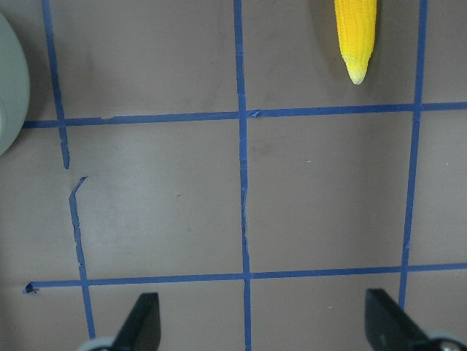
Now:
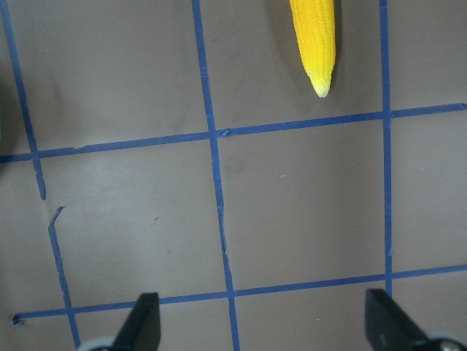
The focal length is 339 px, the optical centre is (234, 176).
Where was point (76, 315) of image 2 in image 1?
[90, 287]
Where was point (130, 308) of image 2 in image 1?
[145, 284]
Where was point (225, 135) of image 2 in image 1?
[254, 116]
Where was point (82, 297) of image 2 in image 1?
[98, 270]
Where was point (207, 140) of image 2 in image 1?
[236, 120]
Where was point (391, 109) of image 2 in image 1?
[422, 101]
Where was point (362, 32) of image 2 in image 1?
[401, 22]
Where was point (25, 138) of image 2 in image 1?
[52, 105]
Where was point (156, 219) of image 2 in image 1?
[178, 196]
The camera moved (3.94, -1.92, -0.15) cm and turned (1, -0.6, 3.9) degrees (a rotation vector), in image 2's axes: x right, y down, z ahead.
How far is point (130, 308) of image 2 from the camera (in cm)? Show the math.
In image 1: (145, 284)
Lens distortion: small
Corrected for the turn = (145, 284) rotated by (-1, 0.6, -3.9) degrees = (156, 296)
Shift in x = 156 − 130 = 26 px
Pixels from centre = 156 − 234 = -78 px
Depth = (focal length × move right − pixels from centre × move ahead) ÷ shift = (339 × 3.94 − (-78) × (-0.15)) ÷ 26 = (1335.66 − 11.7) ÷ 26 = 1323.96 ÷ 26 = 50.9 cm
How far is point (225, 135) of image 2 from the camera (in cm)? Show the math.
In image 1: (254, 116)
Lens distortion: small
Corrected for the turn = (254, 116) rotated by (-1, 0.6, -3.9) degrees = (254, 121)
Shift in x = 254 − 225 = 29 px
Pixels from centre = 254 − 234 = 20 px
Depth = (focal length × move right − pixels from centre × move ahead) ÷ shift = (339 × 3.94 − 20 × (-0.15)) ÷ 29 = (1335.66 − (-3)) ÷ 29 = 1338.66 ÷ 29 = 46.2 cm
